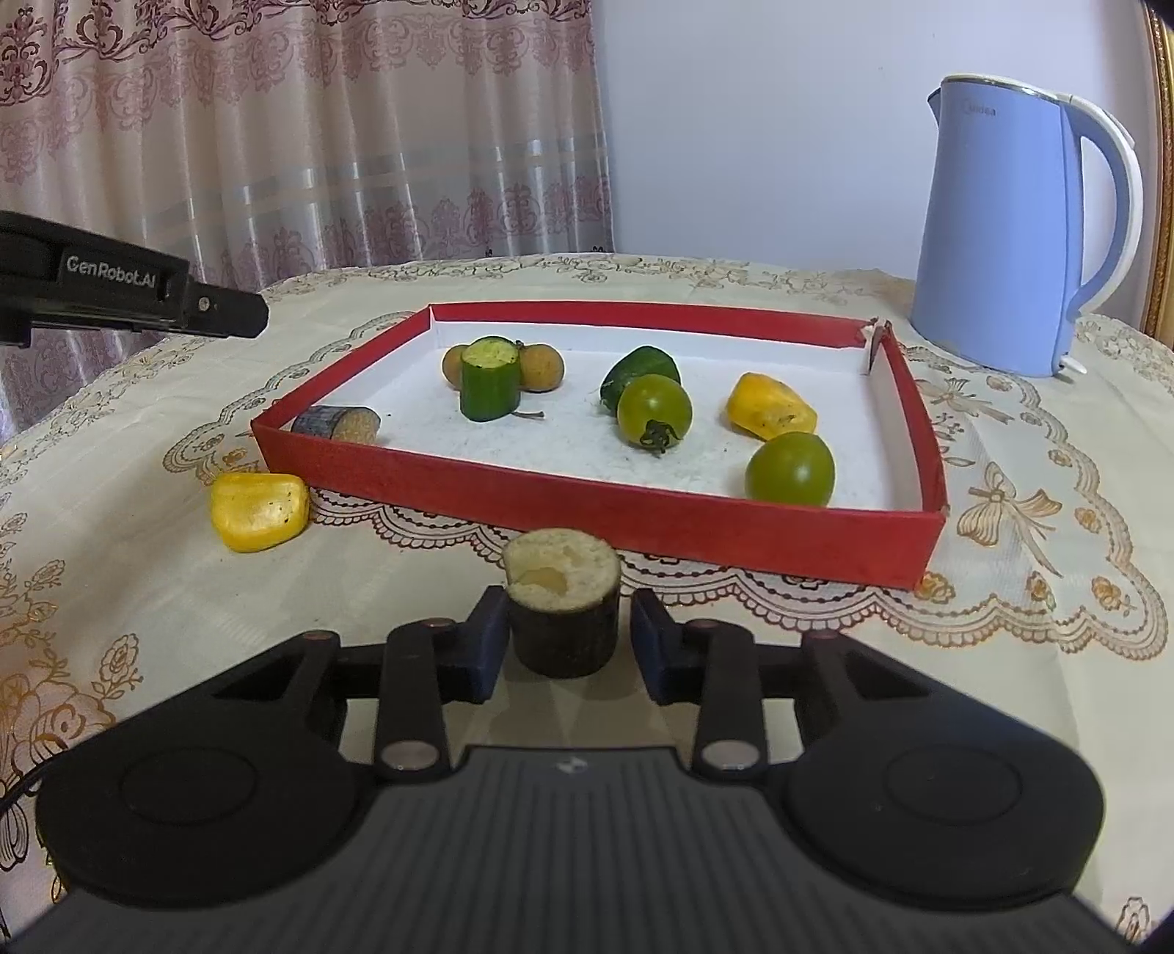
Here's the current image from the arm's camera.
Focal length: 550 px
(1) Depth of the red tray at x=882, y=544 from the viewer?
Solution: Around 15.9 cm.
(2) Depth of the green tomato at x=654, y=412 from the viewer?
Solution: Around 24.1 cm.
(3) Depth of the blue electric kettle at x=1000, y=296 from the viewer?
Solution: Around 30.1 cm.
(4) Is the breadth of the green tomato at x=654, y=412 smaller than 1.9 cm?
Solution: No.
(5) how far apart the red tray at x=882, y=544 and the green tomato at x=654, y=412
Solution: Estimated: 11.7 cm.
